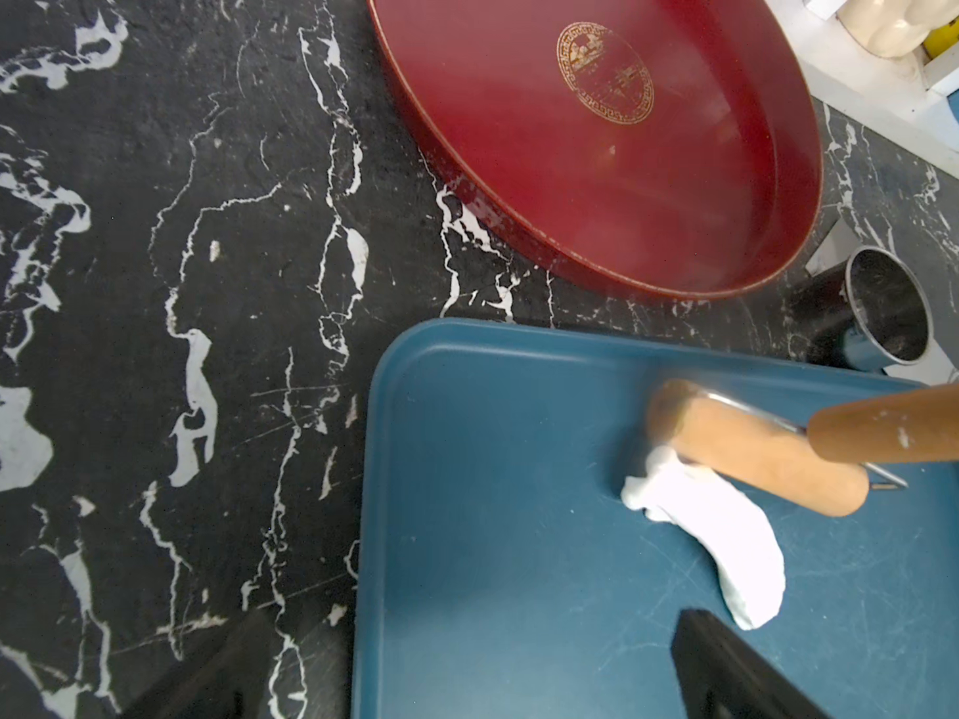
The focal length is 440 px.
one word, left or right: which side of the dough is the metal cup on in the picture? Right
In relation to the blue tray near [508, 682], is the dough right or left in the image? Right
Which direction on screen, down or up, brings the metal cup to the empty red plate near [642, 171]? Up
